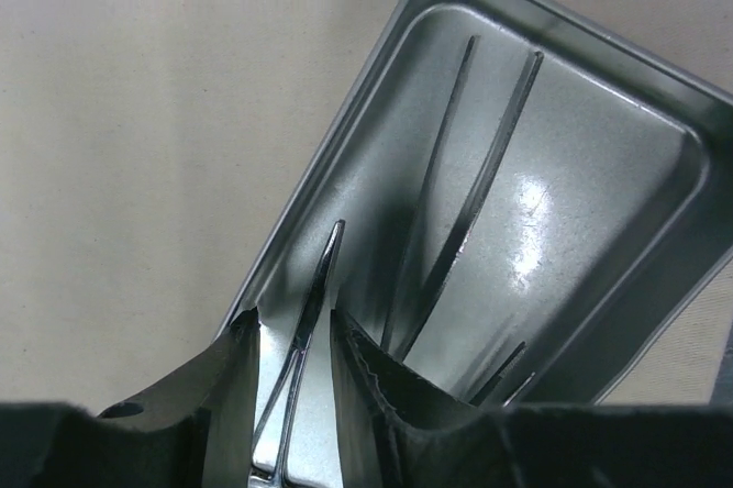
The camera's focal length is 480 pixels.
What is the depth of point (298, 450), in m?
0.17
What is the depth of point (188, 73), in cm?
14.0
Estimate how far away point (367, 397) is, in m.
0.08
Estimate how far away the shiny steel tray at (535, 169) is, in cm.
13.2
